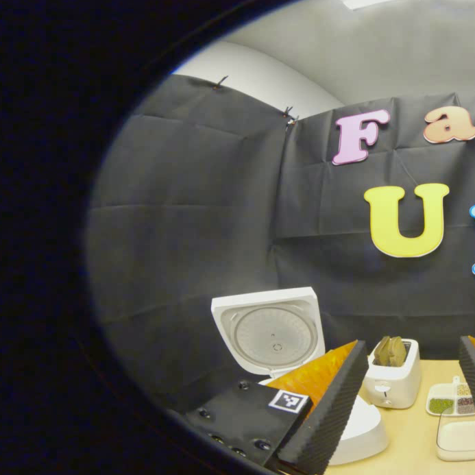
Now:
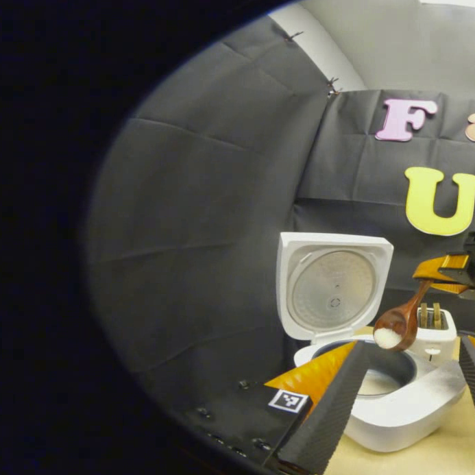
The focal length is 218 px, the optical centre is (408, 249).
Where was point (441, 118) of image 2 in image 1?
[396, 126]
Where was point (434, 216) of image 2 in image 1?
[402, 238]
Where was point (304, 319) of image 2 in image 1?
[257, 360]
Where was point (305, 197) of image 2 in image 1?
[280, 237]
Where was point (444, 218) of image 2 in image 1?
[413, 238]
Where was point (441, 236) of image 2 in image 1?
[413, 257]
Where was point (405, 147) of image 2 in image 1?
[363, 166]
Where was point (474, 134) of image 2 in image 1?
[434, 135]
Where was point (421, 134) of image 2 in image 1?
[377, 149]
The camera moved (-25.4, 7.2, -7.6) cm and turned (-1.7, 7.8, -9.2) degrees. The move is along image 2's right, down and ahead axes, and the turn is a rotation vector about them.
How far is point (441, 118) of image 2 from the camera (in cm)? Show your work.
Match in image 1: (396, 126)
Lens distortion: too large to triangulate
Depth by eye ≈ 97.6 cm
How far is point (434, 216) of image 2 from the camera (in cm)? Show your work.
Match in image 1: (402, 238)
Lens distortion: too large to triangulate
Depth by eye ≈ 97.2 cm
